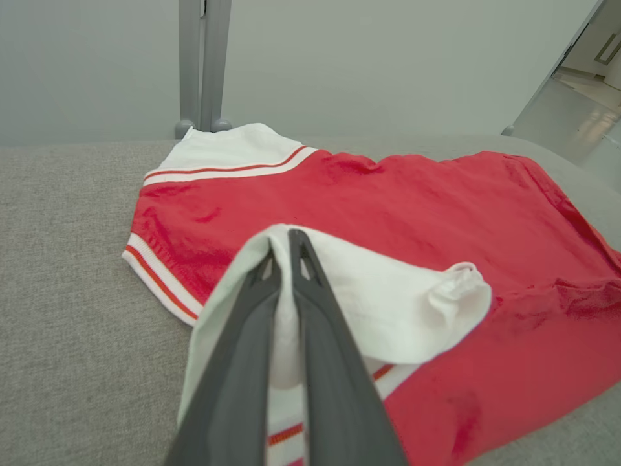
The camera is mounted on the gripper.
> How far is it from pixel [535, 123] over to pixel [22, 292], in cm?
They're about 290.5 cm apart.
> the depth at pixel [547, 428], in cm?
It's roughly 18.1 cm from the lens.
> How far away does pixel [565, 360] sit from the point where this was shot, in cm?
Roughly 21.4 cm from the viewpoint.
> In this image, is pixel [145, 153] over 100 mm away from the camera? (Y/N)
Y.
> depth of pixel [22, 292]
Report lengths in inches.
The depth is 5.7 in.
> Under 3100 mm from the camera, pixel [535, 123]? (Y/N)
Y.
